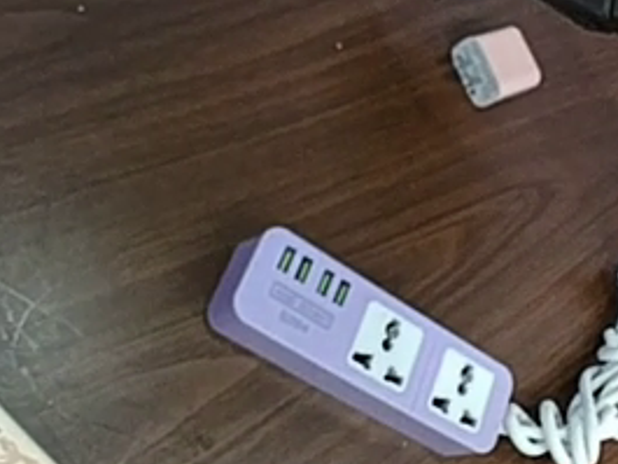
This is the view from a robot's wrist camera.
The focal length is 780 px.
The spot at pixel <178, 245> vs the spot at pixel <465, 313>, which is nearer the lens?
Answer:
the spot at pixel <178, 245>
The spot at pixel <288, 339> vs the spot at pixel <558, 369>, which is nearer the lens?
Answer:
the spot at pixel <288, 339>
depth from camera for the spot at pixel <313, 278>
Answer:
0.357 meters
